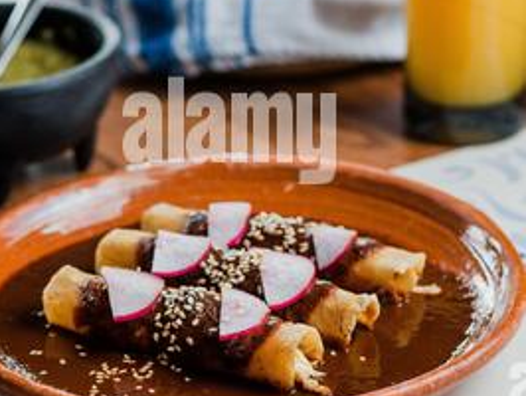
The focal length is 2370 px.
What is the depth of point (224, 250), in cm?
110.2
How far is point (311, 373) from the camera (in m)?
1.036
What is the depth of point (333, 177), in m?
1.214
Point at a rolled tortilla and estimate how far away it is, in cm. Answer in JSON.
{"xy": [188, 333], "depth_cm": 104.5}
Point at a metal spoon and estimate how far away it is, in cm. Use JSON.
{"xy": [26, 12], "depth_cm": 134.9}
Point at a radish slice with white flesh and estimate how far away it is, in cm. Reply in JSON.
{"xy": [285, 278], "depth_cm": 107.2}
